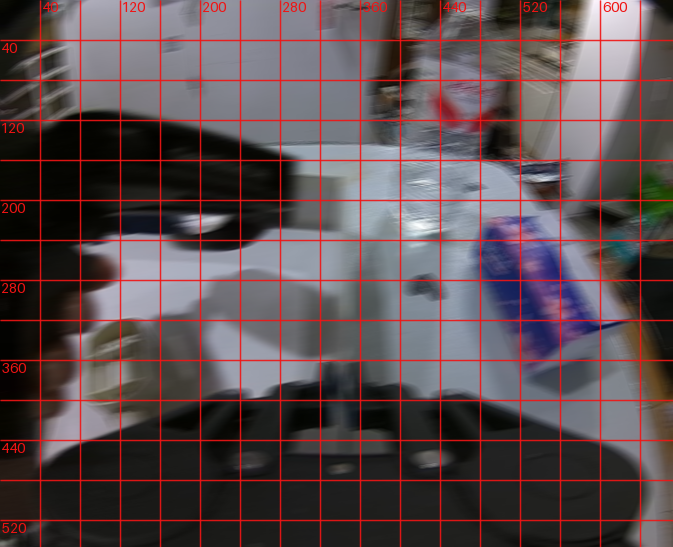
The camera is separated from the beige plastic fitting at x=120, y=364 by 156 millimeters.
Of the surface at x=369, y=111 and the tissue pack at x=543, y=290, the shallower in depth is the tissue pack at x=543, y=290.
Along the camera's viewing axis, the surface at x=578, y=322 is 157 millimeters out.
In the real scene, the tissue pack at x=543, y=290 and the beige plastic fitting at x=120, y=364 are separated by 273 millimeters, point to point.
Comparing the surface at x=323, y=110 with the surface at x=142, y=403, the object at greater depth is the surface at x=323, y=110.
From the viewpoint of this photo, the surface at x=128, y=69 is 647 millimeters away.
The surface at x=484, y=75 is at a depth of 159 millimeters.
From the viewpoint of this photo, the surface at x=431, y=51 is 164 millimeters away.
